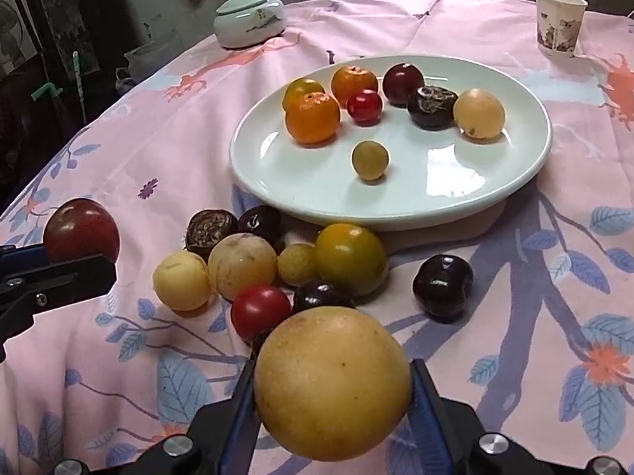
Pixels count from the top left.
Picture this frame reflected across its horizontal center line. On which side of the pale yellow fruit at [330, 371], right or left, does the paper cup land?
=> right
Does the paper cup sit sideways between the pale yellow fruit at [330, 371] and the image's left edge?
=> no
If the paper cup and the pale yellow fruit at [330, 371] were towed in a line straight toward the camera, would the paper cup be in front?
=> no
